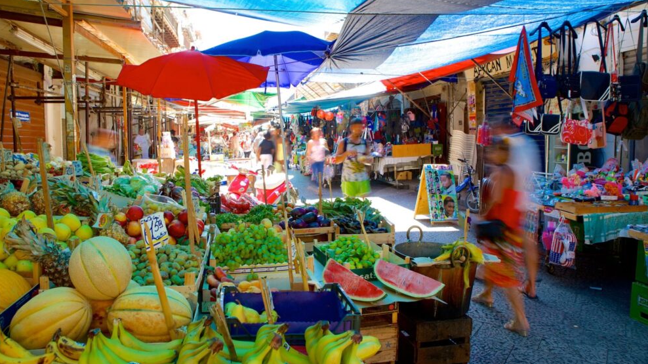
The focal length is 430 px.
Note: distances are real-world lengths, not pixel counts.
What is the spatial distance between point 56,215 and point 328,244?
2592mm

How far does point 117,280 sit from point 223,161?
545 inches

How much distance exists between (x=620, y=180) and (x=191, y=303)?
617 cm

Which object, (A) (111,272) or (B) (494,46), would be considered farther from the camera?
(B) (494,46)

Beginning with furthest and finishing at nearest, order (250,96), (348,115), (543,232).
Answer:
(348,115) → (250,96) → (543,232)

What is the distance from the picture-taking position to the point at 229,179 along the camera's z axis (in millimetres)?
11406

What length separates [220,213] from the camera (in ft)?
20.9

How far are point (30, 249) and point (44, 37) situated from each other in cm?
709

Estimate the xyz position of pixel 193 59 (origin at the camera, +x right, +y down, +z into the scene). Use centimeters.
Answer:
(-197, -185, 644)

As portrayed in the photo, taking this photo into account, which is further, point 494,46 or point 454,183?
point 454,183

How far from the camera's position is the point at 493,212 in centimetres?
452

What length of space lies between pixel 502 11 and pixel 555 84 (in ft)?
4.82

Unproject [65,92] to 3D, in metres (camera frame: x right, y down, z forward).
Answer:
(-3.64, -1.27, 6.01)

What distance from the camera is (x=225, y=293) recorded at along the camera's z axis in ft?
8.27

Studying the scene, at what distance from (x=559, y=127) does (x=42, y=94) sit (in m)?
11.6

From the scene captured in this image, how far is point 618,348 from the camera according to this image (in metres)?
3.95

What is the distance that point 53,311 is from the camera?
1961mm

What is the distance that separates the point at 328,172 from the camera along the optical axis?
13758mm

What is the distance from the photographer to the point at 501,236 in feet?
14.6

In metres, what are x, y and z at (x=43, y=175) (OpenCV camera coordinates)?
(-1.89, -0.04, 2.88)

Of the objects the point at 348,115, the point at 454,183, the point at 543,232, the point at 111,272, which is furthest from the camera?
the point at 348,115

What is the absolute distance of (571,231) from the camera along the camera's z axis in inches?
229

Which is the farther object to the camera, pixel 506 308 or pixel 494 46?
pixel 494 46
